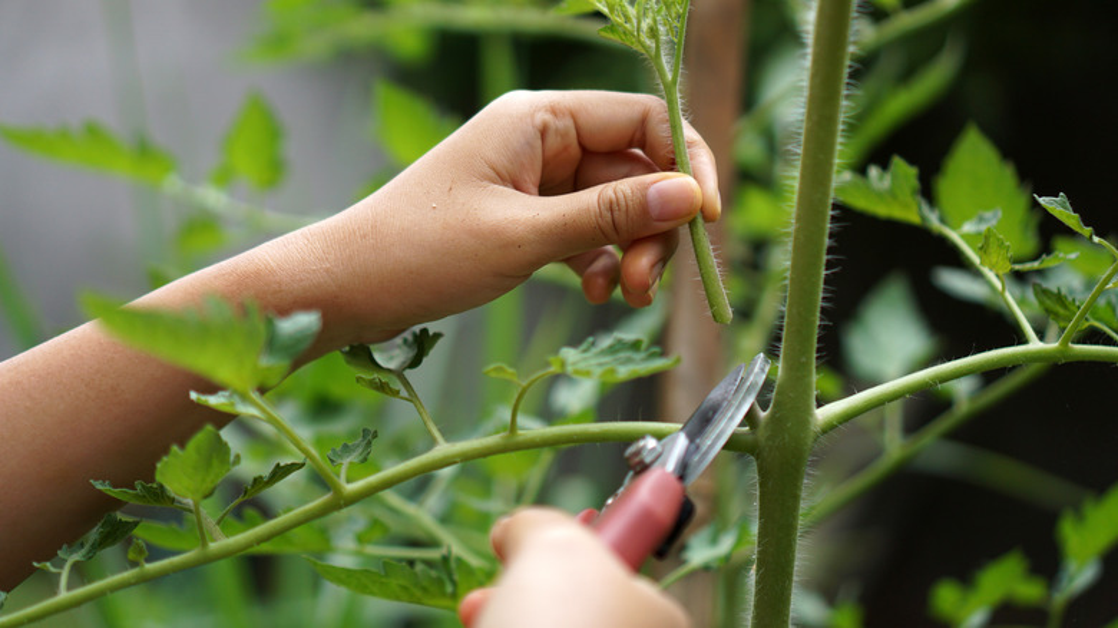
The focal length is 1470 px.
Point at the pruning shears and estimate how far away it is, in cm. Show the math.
Location: (671, 472)
Edges: (614, 549), (763, 354)
Span in pixels = √((763 - 614)² + (549 - 354)²) = 245 px
Physical span ≈ 9.1 cm
Distance from the camera = focal length × physical span / span in pixels = 1470 × 9.1 / 245 = 54.6 cm
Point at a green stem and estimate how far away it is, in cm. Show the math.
Location: (695, 222)
Edges: (658, 56), (721, 323)
Span in pixels = √((721 - 658)² + (323 - 56)²) = 274 px
Physical span ≈ 10.8 cm
Distance from the camera = focal length × physical span / span in pixels = 1470 × 10.8 / 274 = 57.9 cm
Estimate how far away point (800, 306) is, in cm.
55.4
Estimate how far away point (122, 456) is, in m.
0.620
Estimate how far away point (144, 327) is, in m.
0.458
